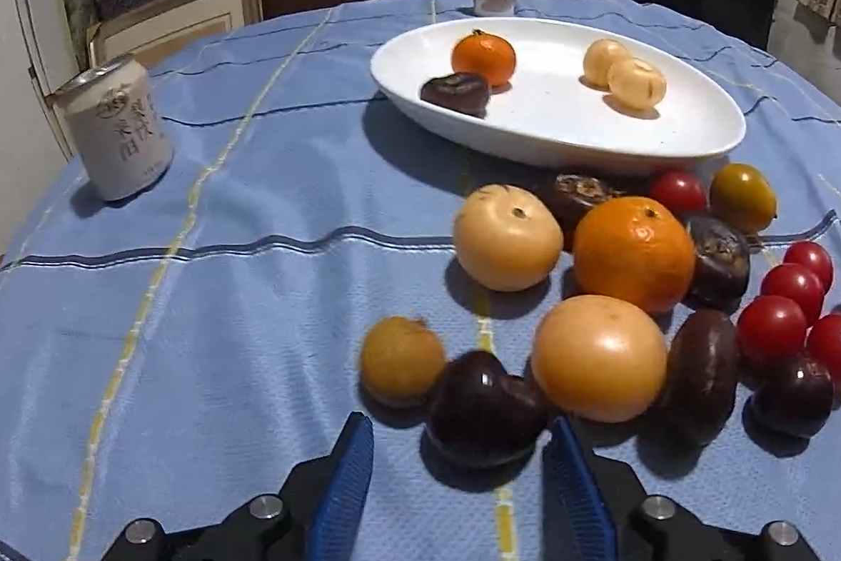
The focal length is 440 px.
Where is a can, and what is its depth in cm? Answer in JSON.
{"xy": [119, 139], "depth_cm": 19.4}
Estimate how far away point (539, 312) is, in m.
0.163
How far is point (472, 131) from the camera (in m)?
0.192
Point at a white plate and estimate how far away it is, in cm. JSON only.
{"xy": [547, 119], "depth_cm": 25.4}
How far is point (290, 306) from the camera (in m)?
0.163
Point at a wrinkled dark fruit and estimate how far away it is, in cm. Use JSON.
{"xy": [488, 416], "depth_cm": 10.8}
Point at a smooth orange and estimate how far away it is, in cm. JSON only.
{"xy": [635, 252], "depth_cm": 13.8}
